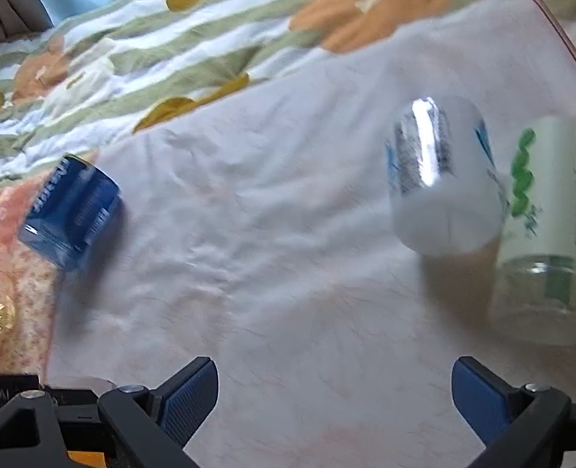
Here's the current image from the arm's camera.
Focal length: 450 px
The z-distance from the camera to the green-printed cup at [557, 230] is 6.7 in.
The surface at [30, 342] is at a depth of 13.9 in.
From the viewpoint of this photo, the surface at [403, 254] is 10.3 in away.
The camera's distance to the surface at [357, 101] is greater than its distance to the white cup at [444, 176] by 5.1 in.
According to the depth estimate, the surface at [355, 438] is 8.6 in from the camera.
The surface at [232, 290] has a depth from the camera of 11.6 in.
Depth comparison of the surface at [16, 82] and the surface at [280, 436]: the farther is the surface at [16, 82].
